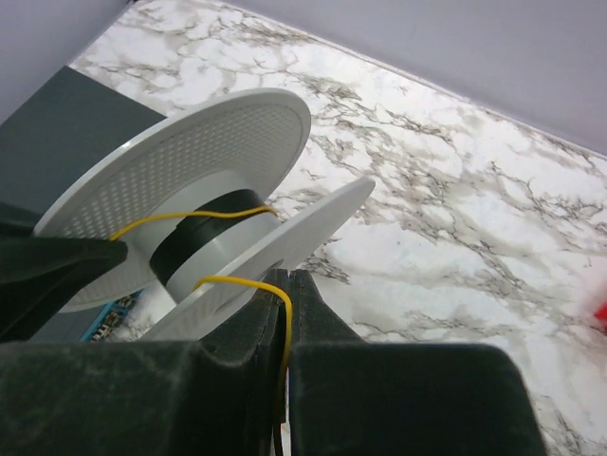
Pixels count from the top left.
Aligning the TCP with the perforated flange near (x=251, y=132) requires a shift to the left.
